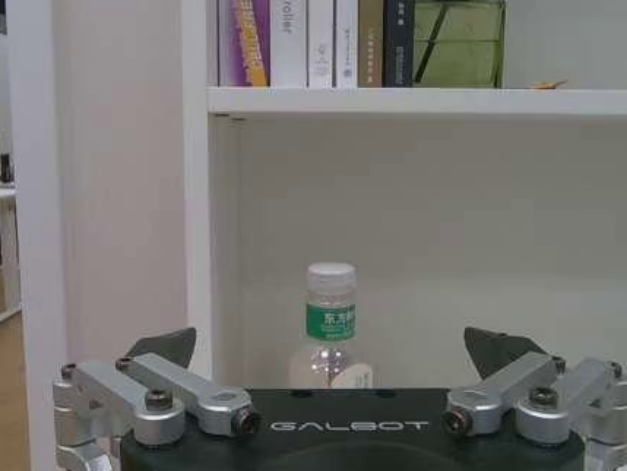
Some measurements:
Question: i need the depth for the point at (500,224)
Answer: ~26.9 inches.

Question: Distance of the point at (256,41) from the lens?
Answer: ~18.3 inches.

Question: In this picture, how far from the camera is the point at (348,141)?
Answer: ~26.0 inches.

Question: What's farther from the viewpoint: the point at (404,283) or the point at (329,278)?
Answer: The point at (404,283).

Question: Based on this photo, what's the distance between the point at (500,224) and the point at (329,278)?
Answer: ~12.1 inches.

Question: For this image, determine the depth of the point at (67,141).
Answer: ~26.1 inches.

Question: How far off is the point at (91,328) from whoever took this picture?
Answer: ~27.8 inches.

